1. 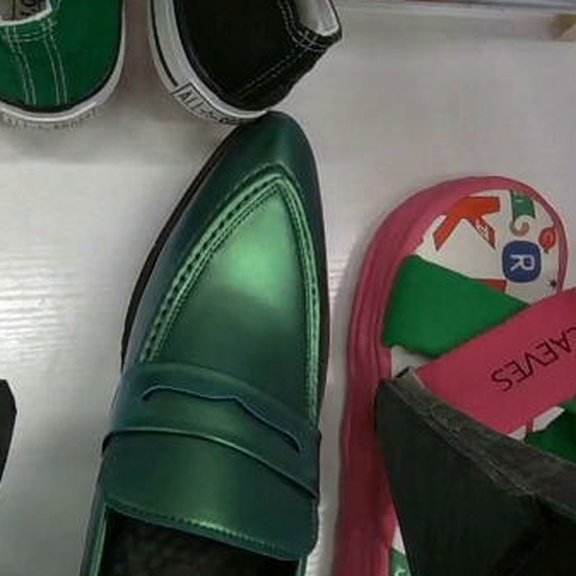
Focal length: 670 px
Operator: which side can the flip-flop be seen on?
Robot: right
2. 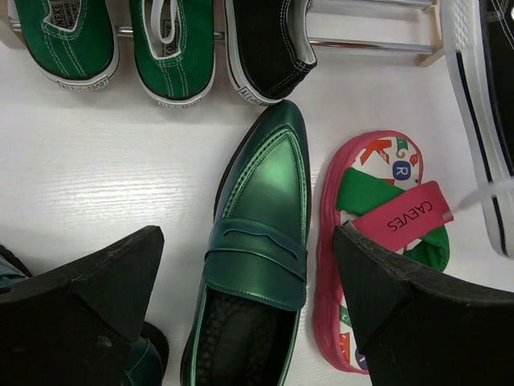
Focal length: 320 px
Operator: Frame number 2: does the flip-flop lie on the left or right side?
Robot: right
